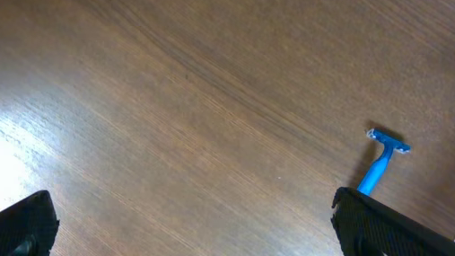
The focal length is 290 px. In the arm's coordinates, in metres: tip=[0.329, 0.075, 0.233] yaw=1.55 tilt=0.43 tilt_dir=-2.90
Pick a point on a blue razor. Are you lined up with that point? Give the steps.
Blue razor: at (393, 145)
Where the gripper would land: (222, 123)
Offset right in the picture ≈ 0.182 m
Offset up in the picture ≈ -0.018 m
Picture right, in the arm's axes = (cos(yaw), sin(yaw)) = (cos(1.55), sin(1.55)) = (0.021, 1.000)
Picture up, in the arm's axes = (-sin(yaw), cos(yaw)) = (-1.000, 0.021)
Move = offset right * picture right + offset up * picture up = 0.182 * (0.021, 1.000) + (-0.018) * (-1.000, 0.021) = (0.022, 0.182) m
Goal = tip + move = (0.329, 0.075) + (0.022, 0.182) = (0.351, 0.257) m
Length of the move = sqrt(0.022^2 + 0.182^2) = 0.183 m
Lined up (within 0.02 m)? 0.183 >= 0.02, so no
